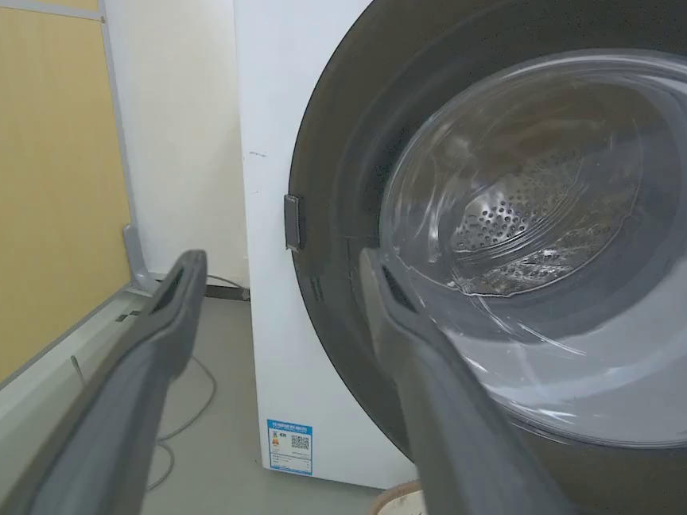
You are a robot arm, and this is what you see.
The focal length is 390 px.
Do you think the surface at x=537, y=162 or the surface at x=41, y=239 is closer to the camera? Return JSON.

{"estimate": "surface at x=537, y=162"}

Estimate how far from the lens the surface at x=510, y=161 is. Answer in meters. Return JSON.

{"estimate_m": 0.425}

How far off is the surface at x=168, y=440 from the surface at x=537, y=162, in meters? Return JSON.

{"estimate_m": 0.725}

What's the 3D distance the surface at x=41, y=239 to the surface at x=510, y=161, in meters? Return JSON.

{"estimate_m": 0.851}

